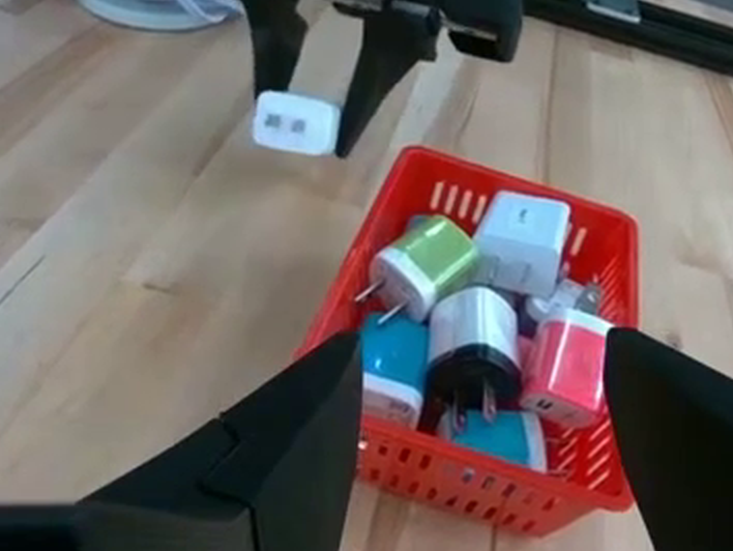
<question>If a robot misplaced the pink-and-white power adapter seen at (566, 363) onto the white plug seen at (295, 125)'s location, which direction in the image fixes it, left or right?
A: left B: right</question>
<answer>B</answer>
<question>For the pink-and-white power adapter seen at (566, 363) to come late in a sideways sweep across the picture, which side should the sweep start on, left or right?
A: left B: right</question>
<answer>A</answer>
